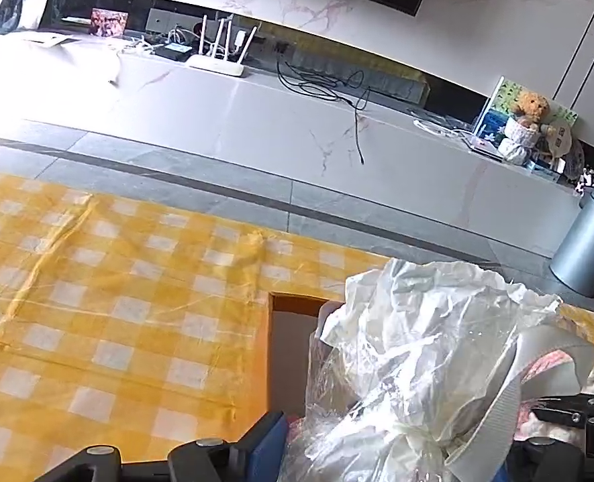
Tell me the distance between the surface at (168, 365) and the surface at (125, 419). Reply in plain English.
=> The estimated distance from the surface at (125, 419) to the surface at (168, 365) is 0.2 feet.
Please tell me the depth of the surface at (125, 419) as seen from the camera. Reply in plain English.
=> In this image, the depth of the surface at (125, 419) is roughly 1.1 feet.
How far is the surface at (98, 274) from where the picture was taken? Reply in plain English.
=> The estimated depth of the surface at (98, 274) from the camera is 1.5 feet.
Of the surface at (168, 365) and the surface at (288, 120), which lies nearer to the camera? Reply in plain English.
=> Of the surface at (168, 365) and the surface at (288, 120), nearest the camera position is the surface at (168, 365).
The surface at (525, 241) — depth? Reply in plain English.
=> In camera coordinates, the surface at (525, 241) has a depth of 6.3 feet.
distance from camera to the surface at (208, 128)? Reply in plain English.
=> From where the picture was taken, the surface at (208, 128) is about 5.6 feet away.
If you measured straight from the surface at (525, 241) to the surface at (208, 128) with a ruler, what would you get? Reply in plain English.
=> The distance separating the surface at (525, 241) and the surface at (208, 128) is roughly 4.3 feet.
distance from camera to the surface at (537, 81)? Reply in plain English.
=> The photo places the surface at (537, 81) at a depth of 6.0 feet.
